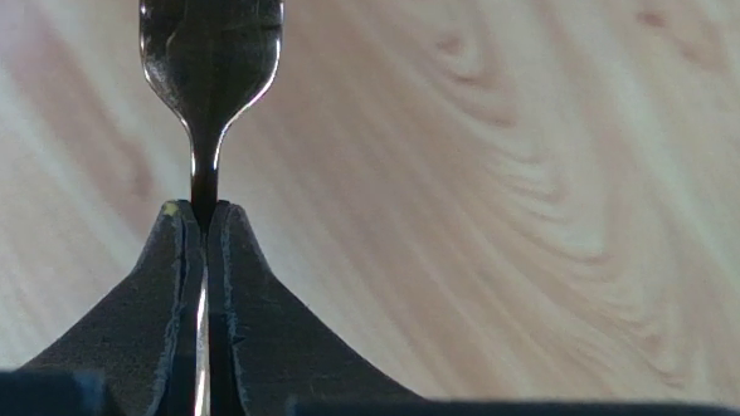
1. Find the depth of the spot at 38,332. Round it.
26 centimeters.
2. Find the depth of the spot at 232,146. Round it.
27 centimeters.
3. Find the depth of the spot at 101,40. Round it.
24 centimeters.
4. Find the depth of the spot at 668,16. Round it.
31 centimeters.
